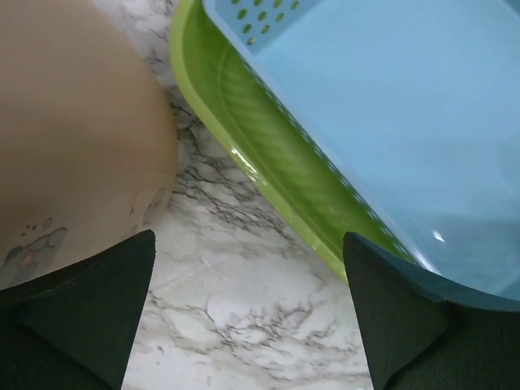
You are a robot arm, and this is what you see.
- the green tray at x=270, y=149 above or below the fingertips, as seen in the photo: Above
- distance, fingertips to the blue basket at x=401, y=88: 20.5 centimetres
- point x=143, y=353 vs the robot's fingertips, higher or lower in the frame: Lower
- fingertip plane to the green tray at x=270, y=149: 13.0 centimetres
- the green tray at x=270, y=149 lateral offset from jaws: Right 1.3 centimetres
